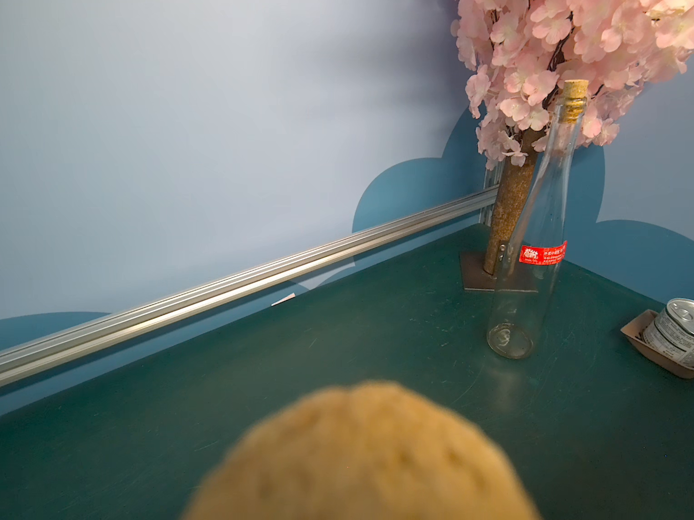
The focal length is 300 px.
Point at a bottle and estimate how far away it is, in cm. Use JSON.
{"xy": [534, 255], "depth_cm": 37.8}
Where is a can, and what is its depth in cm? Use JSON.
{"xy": [689, 331], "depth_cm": 41.2}
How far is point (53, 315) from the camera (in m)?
0.42
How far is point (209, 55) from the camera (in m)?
0.40
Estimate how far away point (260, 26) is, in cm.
41.5
